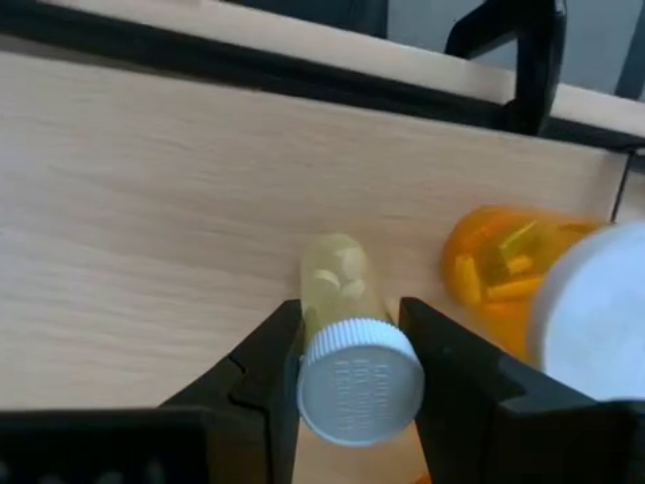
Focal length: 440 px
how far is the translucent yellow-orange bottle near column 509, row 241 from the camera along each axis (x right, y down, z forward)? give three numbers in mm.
60, 0, 134
